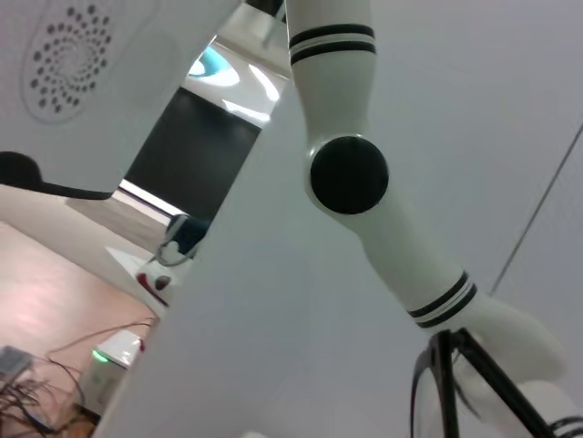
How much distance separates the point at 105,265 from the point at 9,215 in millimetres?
564

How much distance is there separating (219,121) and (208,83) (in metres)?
0.307

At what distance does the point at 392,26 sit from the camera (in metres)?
0.719

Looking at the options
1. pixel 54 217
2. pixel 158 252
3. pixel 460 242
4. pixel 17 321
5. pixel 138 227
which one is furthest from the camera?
pixel 138 227

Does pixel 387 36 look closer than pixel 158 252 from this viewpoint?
Yes

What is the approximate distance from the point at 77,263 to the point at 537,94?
2.608m

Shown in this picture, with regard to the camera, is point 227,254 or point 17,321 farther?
point 17,321

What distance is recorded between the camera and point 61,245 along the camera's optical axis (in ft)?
9.635

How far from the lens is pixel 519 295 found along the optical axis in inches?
26.61

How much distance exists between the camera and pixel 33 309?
2.199 m

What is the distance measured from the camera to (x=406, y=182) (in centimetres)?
70.4

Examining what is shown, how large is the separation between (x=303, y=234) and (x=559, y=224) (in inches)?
12.31

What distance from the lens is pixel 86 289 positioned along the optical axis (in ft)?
8.640

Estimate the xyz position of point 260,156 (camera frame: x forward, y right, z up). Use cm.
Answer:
(73.4, -4.9, 8.6)

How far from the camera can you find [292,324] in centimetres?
71.2

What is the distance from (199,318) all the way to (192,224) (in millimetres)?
371

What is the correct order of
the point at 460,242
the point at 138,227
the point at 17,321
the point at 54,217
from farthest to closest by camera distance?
the point at 138,227, the point at 54,217, the point at 17,321, the point at 460,242

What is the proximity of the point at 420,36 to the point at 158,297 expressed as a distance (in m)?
0.656

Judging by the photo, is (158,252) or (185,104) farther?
(185,104)

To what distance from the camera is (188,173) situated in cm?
388.1

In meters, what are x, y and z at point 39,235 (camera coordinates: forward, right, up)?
(2.890, -1.339, -0.077)

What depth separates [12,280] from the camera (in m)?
2.343

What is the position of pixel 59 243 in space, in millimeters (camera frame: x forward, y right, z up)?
(2962, -1267, -118)
